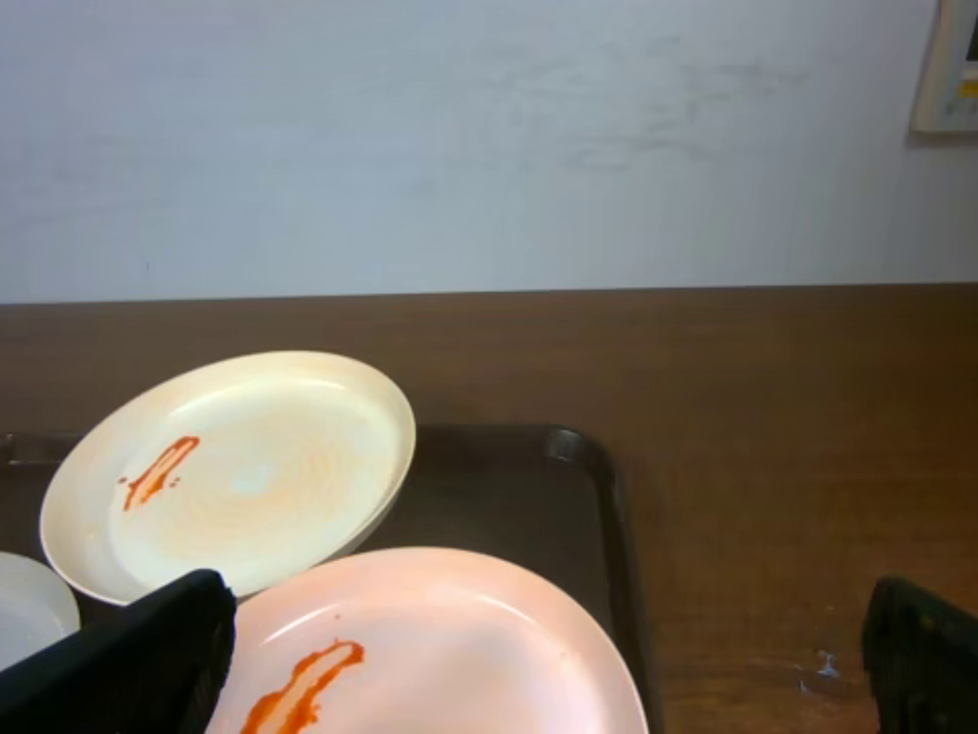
Should the gripper translate right or left in the image frame to decrease separation from the black tray at (512, 492)? left
As seen from the wrist camera, should the white plate at (235, 478) be pushed left or right so that it lines up with the gripper? right
Picture the gripper moving 40 cm forward the way it points: would its fingertips end up short of the white plate at (235, 478)? Yes or no? no
Would the gripper's fingertips stop short of the black tray at (512, 492) on a forward move of 60 cm? Yes or no? no
